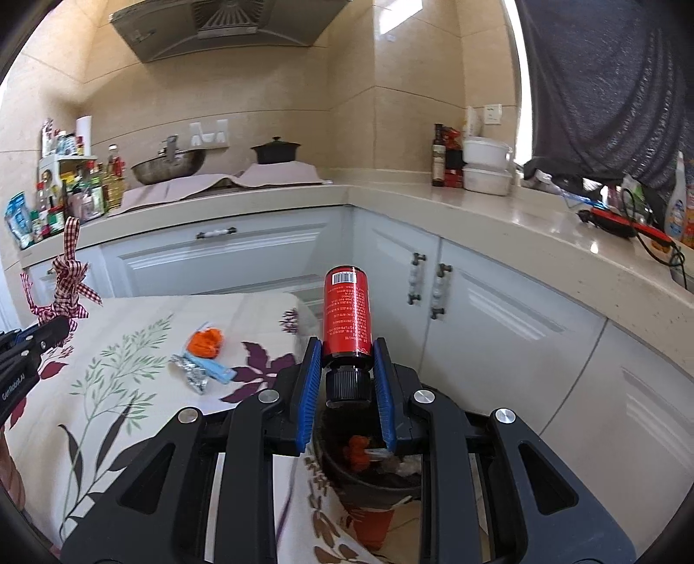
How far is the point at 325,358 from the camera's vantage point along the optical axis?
0.11 metres

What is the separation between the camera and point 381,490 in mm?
299

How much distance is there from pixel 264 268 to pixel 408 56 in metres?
0.95

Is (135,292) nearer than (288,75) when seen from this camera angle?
Yes

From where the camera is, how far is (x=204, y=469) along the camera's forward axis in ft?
0.17

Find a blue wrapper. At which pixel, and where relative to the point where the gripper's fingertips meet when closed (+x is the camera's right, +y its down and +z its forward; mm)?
(217, 370), offset (-168, 79, 170)

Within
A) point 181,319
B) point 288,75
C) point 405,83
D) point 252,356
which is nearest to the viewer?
point 252,356

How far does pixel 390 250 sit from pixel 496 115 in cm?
74.9

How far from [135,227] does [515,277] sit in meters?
0.88

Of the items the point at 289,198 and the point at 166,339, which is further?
the point at 289,198

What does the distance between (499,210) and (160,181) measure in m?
1.01

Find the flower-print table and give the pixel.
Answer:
[130,360]

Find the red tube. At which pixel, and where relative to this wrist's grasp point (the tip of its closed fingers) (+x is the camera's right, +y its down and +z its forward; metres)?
[347, 313], offset (-0.001, -0.021, -0.004)

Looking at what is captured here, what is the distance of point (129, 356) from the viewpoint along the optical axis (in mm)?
304

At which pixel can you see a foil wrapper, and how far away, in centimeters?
(193, 375), 27.3 centimeters

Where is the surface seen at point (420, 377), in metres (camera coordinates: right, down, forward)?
(0.183, 0.248, 0.630)

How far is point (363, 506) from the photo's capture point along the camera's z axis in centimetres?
31.8

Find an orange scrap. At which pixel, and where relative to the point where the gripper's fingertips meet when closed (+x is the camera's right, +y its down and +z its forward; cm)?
(206,342), offset (-19.2, 4.7, 18.8)

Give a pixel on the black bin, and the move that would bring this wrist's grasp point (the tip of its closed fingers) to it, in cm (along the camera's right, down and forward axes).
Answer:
(369, 477), offset (4.0, 34.7, 28.5)

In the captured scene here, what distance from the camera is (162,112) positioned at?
33.10 inches

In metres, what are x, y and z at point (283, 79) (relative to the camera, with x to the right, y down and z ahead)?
(-0.317, -0.983, 1.013)

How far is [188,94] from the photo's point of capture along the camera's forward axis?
0.86 metres

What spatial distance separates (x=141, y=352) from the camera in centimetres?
31.9
